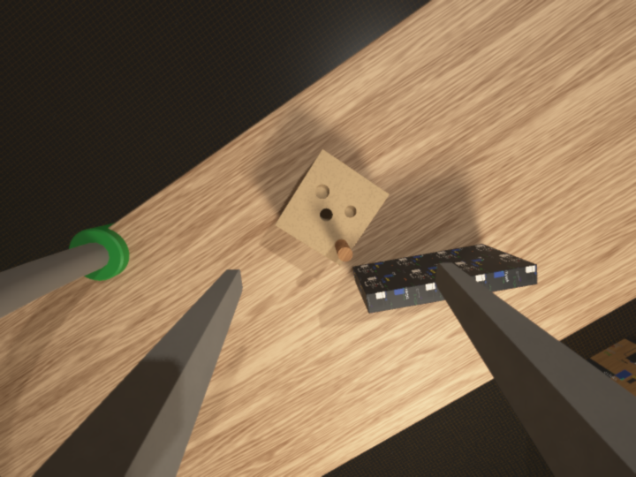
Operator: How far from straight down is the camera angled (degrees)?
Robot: 11 degrees.
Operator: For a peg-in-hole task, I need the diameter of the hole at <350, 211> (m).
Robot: 0.02 metres.
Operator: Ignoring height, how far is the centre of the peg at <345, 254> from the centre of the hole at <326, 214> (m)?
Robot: 0.05 metres.
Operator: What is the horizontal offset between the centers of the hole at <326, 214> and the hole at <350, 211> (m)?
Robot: 0.04 metres.
